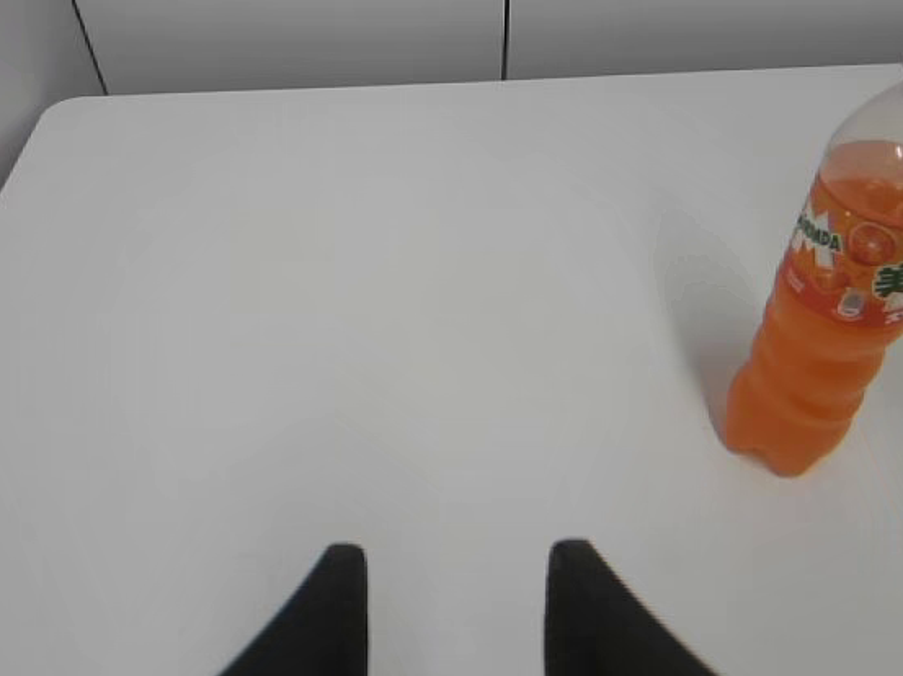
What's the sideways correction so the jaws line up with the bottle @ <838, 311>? right by 6.5 in
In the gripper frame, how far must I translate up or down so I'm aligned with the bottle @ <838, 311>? down by 1.0 in
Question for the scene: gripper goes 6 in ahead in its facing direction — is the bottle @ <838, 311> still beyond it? yes
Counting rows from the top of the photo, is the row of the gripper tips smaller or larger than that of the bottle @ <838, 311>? larger
